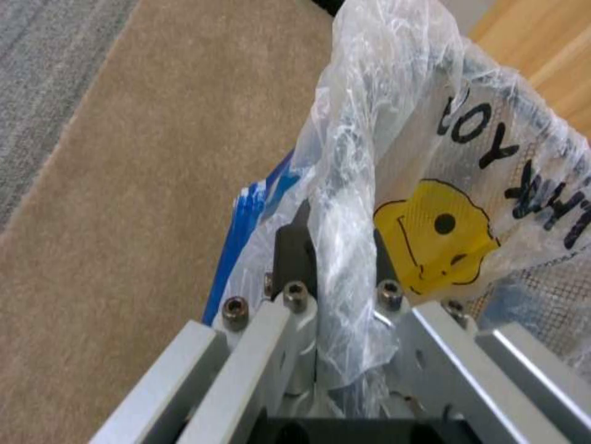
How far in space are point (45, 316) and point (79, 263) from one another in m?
0.059

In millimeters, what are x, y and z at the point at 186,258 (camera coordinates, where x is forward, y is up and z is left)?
(457, -38, 163)

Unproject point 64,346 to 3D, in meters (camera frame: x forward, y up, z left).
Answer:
(0.361, -0.111, 0.278)

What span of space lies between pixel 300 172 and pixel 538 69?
44.2 cm

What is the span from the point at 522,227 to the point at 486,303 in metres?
0.057

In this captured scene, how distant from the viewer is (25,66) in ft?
1.468

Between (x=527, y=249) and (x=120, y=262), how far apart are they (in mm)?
456

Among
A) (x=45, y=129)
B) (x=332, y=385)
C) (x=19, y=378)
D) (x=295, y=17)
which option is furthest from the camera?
(x=295, y=17)

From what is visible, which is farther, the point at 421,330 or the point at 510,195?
the point at 510,195

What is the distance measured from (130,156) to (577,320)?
0.534 m

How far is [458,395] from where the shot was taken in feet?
0.231

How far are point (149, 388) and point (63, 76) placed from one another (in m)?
0.555

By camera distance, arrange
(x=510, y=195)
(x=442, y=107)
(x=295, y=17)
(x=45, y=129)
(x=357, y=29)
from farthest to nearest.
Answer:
1. (x=295, y=17)
2. (x=45, y=129)
3. (x=510, y=195)
4. (x=442, y=107)
5. (x=357, y=29)

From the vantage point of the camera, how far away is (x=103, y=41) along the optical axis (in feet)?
1.681

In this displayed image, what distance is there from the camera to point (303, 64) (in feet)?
2.380

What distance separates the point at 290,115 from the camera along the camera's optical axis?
651 mm

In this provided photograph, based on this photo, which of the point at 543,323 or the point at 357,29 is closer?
the point at 357,29

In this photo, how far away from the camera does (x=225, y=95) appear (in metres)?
0.587

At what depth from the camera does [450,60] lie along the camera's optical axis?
0.146 metres

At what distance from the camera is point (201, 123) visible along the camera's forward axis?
544 millimetres

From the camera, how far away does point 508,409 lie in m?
0.060

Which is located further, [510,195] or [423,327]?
[510,195]

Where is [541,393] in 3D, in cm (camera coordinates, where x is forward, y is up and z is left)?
(6.8, -2.9, -5.7)
